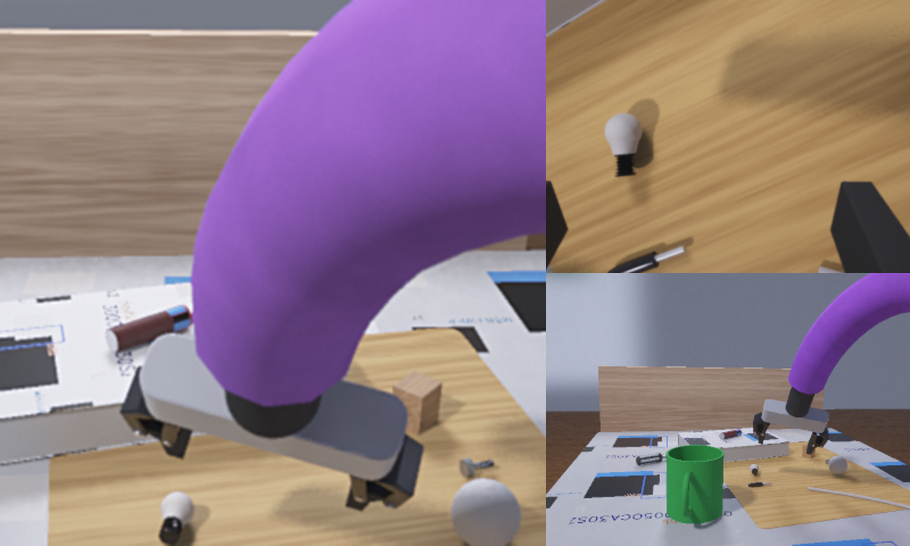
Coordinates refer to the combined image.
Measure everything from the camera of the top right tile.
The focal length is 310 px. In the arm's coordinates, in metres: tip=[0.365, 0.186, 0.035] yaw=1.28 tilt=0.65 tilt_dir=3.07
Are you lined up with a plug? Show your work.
Plug: at (642, 263)
Where the gripper would land if lowered vertically: (732, 180)
Gap right in the image ≈ -0.048 m
Gap up in the image ≈ -0.043 m
Image right, in the arm's axes = (cos(yaw), sin(yaw)) = (cos(1.28), sin(1.28)) = (0.287, 0.958)
Image up, in the arm's axes = (-sin(yaw), cos(yaw)) = (-0.958, 0.287)
Move = gap right × image right + gap up × image up = -0.048 × (0.287, 0.958) + (-0.043) × (-0.958, 0.287) = (0.027, -0.058) m
Goal = tip + move = (0.365, 0.186) + (0.027, -0.058) = (0.392, 0.128) m
Length of the move = √(0.027² + (-0.058)²) = 0.064 m
Lined up (within 0.02 m)? 0.064 ≥ 0.02, so no
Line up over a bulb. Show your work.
Bulb: at (624, 141)
Where the gripper would land if lowered vertically: (732, 180)
Gap right in the image ≈ -0.057 m
Gap up in the image ≈ 0.022 m
Image right, in the arm's axes = (cos(yaw), sin(yaw)) = (cos(1.28), sin(1.28)) = (0.287, 0.958)
Image up, in the arm's axes = (-sin(yaw), cos(yaw)) = (-0.958, 0.287)
Move = gap right × image right + gap up × image up = -0.057 × (0.287, 0.958) + 0.022 × (-0.958, 0.287) = (-0.037, -0.048) m
Goal = tip + move = (0.365, 0.186) + (-0.037, -0.048) = (0.328, 0.138) m
Length of the move = √((-0.037)² + (-0.048)²) = 0.061 m
Lined up before moving (within 0.02 m)? 0.061 ≥ 0.02, so no
